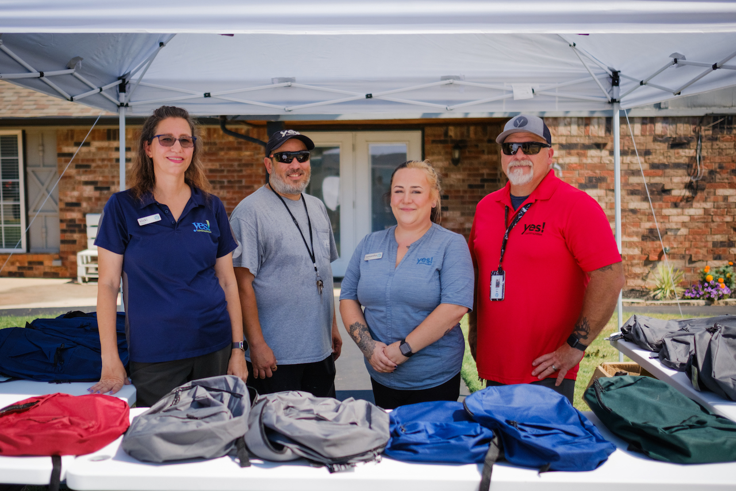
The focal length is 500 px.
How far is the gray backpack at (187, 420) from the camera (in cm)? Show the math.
Endpoints: (127, 429), (248, 428)
Physical span ≈ 35.7 cm
Span in pixels = √((248 - 127)² + (429 - 428)²) = 121 px
Depth = focal length × physical span / span in pixels = 500 × 35.7 / 121 = 147.5 cm
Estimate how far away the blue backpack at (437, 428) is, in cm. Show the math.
Endpoints: (389, 430), (492, 433)
Physical span ≈ 31.1 cm
Span in pixels = √((492 - 389)² + (433 - 430)²) = 103 px
Depth = focal length × physical span / span in pixels = 500 × 31.1 / 103 = 151.0 cm
